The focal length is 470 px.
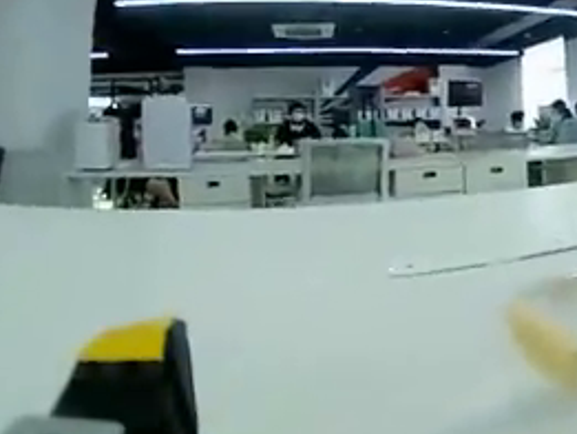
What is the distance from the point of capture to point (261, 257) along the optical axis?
71.8 centimetres

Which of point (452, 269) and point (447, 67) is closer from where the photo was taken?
point (452, 269)

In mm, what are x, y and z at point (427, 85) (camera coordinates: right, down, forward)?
(1711, -1631, 5436)

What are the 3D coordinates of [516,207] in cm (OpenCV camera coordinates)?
(48.7, -1.0, 92.7)

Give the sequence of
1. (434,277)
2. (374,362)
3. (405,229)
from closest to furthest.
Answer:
(374,362) → (434,277) → (405,229)

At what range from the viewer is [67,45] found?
2.887m

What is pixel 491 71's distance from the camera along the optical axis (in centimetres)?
526.3

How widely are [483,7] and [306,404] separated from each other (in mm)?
5449

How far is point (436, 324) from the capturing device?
1.358 ft

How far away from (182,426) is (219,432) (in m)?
0.212

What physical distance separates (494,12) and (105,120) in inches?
175.88

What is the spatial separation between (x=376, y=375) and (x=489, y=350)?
0.094 metres

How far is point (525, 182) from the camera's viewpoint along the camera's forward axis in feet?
8.067

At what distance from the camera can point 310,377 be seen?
0.348 meters

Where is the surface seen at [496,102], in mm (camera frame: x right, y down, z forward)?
(2585, -1404, 5293)

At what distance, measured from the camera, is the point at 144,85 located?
18.958 ft

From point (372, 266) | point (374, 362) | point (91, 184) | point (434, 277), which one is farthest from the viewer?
point (91, 184)

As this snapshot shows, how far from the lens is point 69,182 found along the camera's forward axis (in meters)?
2.644

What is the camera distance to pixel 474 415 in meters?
0.263

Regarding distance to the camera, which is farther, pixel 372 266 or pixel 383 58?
pixel 383 58

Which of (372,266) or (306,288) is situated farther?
(372,266)

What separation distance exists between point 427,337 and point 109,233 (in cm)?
71.1

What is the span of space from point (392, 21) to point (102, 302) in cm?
540.1
